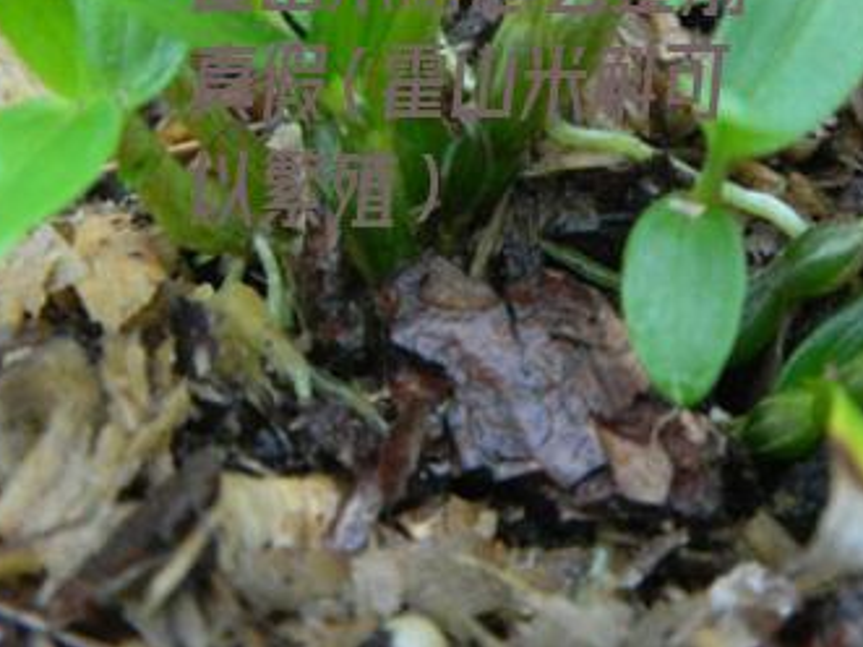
Tell me how wide the plant stem at pixel (x=173, y=191) is.
Roughly 0.4 cm.
How far does the plant stem at pixel (x=173, y=191) lie from the point of view of this shot?
Its depth is about 14.4 cm.
